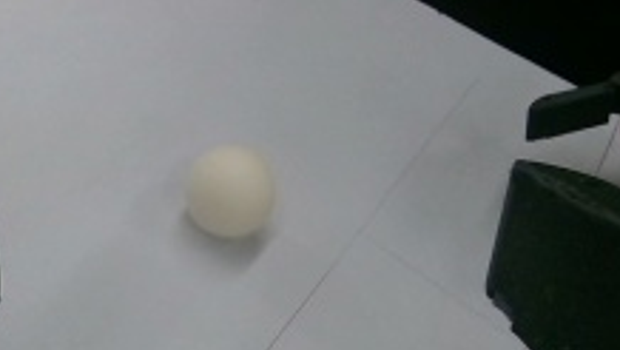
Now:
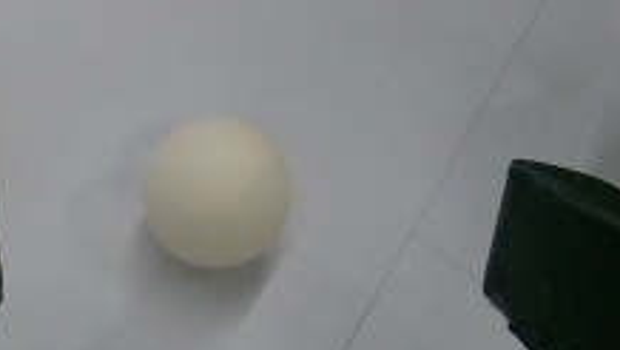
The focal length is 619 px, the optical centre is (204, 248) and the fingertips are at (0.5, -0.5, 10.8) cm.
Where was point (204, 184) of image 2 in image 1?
[223, 180]
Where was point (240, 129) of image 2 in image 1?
[246, 152]
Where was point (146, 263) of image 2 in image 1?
[186, 237]
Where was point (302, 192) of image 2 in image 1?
[287, 198]
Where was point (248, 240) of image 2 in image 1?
[249, 215]
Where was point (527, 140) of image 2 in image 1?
[449, 178]
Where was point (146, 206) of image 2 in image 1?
[187, 199]
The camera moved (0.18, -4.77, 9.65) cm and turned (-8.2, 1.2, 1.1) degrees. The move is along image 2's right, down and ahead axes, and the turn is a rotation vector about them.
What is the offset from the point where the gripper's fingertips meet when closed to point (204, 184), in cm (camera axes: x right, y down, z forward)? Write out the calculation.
In image 1: (223, 180)
Lens distortion: small
With the camera's turn undone = (223, 180) rotated by (8.2, -1.2, -1.1) degrees = (208, 88)
Shift in y = 88 - 184 = -96 px
Pixels from centre = 88 - 248 = -160 px
Depth = (focal length * move down - pixels from centre * move ahead) / shift = (619 * (-4.77) - (-160) * 9.65) / (-96) = (-2952.63 - (-1544)) / (-96) = -1408.63 / (-96) = 14.7 cm
Right of the camera = (x - centre x) * depth / focal length = (204 - 204) * 14.7 / 619 = 0.0 cm
Down from the camera = (y - centre y) * depth / focal length = (184 - 248) * 14.7 / 619 = -1.5 cm
Offset = (right, down, depth) - fingertips = (0.0, -1.5, 14.7) - (0.5, -0.5, 10.8) = (-0.5, -1.0, 3.9) cm
Between the fingers? no
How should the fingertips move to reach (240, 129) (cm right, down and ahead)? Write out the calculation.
In image 1: (246, 152)
Lens distortion: small
With the camera's turn undone = (246, 152) rotated by (8.2, -1.2, -1.1) degrees = (231, 58)
Shift in y = 58 - 129 = -71 px
Pixels from centre = 58 - 248 = -190 px
Depth = (focal length * move down - pixels from centre * move ahead) / shift = (619 * (-4.77) - (-190) * 9.65) / (-71) = (-2952.63 - (-1833.5)) / (-71) = -1119.13 / (-71) = 15.8 cm
Right of the camera = (x - centre x) * depth / focal length = (240 - 204) * 15.8 / 619 = 0.9 cm
Down from the camera = (y - centre y) * depth / focal length = (129 - 248) * 15.8 / 619 = -3.0 cm
Offset = (right, down, depth) - fingertips = (0.9, -3.0, 15.8) - (0.5, -0.5, 10.8) = (0.4, -2.5, 5.0) cm
Between the fingers? no
